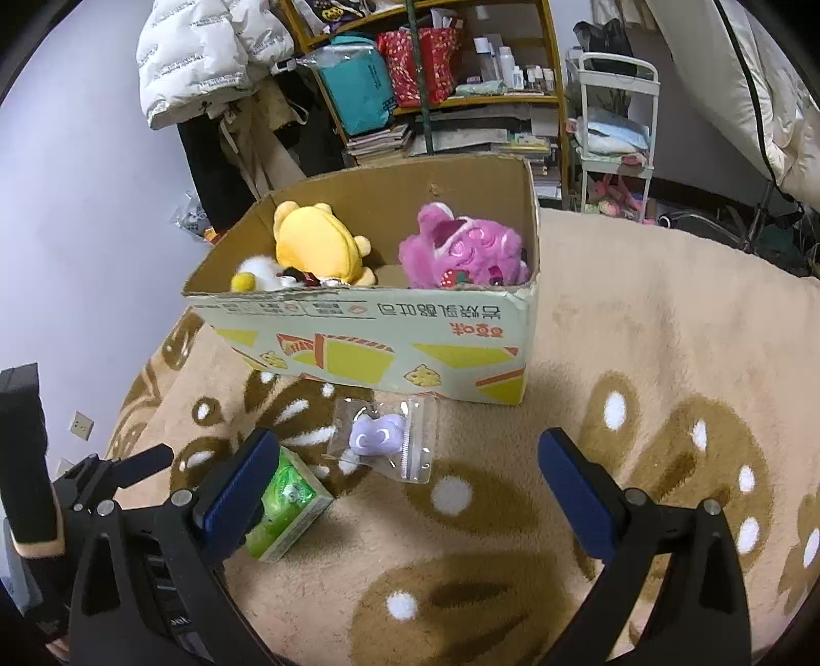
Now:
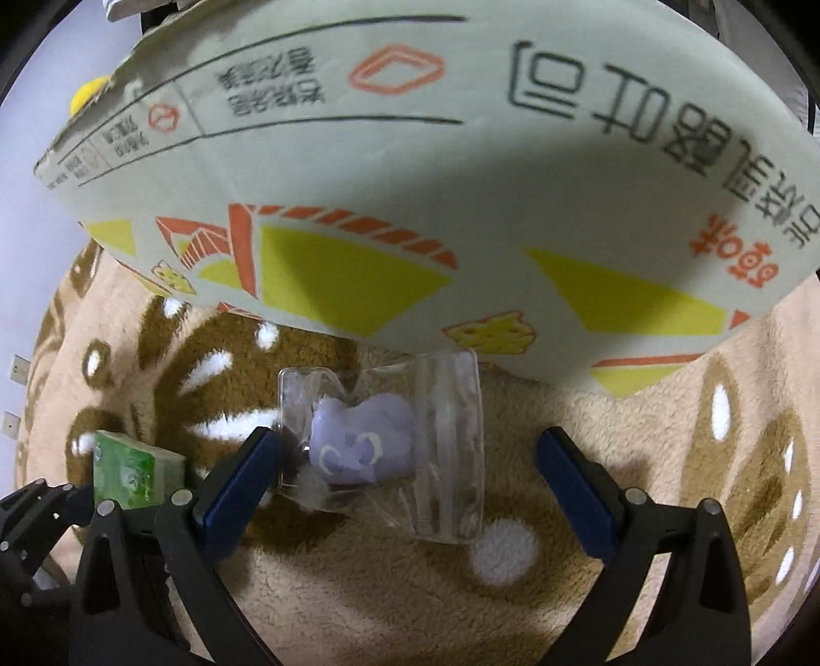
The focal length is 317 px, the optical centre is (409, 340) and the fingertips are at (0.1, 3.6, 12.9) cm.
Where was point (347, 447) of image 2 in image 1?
[372, 434]
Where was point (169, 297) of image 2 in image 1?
[264, 371]
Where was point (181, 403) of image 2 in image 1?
[276, 429]
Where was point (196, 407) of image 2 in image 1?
[286, 430]
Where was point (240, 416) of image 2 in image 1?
[313, 431]
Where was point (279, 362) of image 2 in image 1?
[335, 402]
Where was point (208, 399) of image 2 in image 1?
[293, 425]
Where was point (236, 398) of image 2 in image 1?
[311, 423]
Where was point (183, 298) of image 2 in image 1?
[275, 371]
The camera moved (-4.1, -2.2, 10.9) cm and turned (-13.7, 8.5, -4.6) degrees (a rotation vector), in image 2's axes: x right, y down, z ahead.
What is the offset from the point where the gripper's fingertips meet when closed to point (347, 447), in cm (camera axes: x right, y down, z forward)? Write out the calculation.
Match in image 1: (372, 434)
Lens distortion: small
Corrected for the turn = (372, 434) rotated by (13.7, -8.5, 4.6) degrees = (321, 352)
Parallax in y = 352 - 447 = -95 px
Pixels from centre = 352 - 340 = 12 px
Depth = (focal length × move down - pixels from centre × move ahead) / parallax = (317 × (-2.2) - 12 × 10.9) / (-95) = (-697.4 - 130.8) / (-95) = -828.2 / (-95) = 8.7 cm
Right of the camera ≈ -1.8 cm
Down from the camera ≈ 3.1 cm
From the fingertips = (right, down, depth) - fingertips = (-1.8, 3.1, 8.7) - (0.1, 3.6, 12.9) = (-1.9, -0.5, -4.2) cm
If I closed now, would that point be between the fingertips? maybe
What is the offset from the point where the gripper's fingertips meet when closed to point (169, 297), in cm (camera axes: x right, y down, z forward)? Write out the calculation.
Match in image 1: (264, 371)
Lens distortion: too large to triangulate
Depth ≈ 12.3 cm
Right of the camera ≈ -11.9 cm
Down from the camera ≈ -2.1 cm
From the fingertips = (right, down, depth) - fingertips = (-11.9, -2.1, 12.3) - (0.1, 3.6, 12.9) = (-12.0, -5.7, -0.6) cm
If I closed now, would that point be between the fingertips? no
